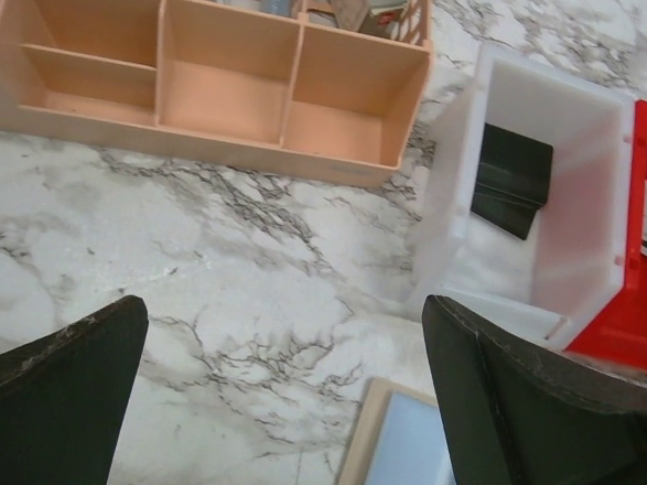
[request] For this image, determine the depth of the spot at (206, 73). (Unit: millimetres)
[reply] 328 mm
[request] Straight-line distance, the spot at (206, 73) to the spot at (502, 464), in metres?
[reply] 0.307 m
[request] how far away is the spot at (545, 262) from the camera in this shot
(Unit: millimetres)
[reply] 373 mm
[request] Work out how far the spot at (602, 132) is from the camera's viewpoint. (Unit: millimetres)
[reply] 350 mm
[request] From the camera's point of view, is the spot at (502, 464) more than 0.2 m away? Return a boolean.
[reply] false
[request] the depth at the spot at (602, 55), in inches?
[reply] 17.7 in
